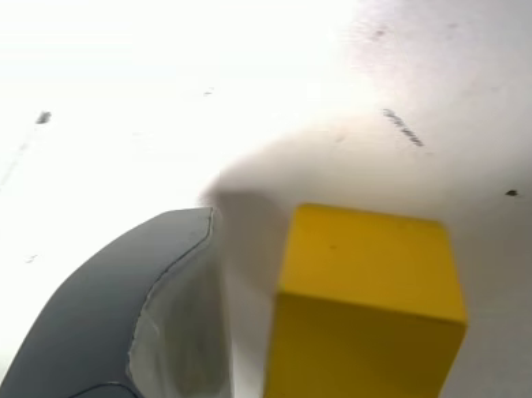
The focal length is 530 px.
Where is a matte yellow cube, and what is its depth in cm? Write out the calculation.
Pixel: (370, 308)
Edges: (275, 302), (463, 337)
Size in pixels = √((463 − 275)² + (337 − 302)²) = 191 px
Real size ≈ 4.0 cm
Distance from the camera = focal length × real size ÷ size in pixels = 530 × 4.0 ÷ 191 = 11.1 cm
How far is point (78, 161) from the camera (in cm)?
15.4
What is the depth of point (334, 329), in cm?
11.6
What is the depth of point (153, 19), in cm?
12.7
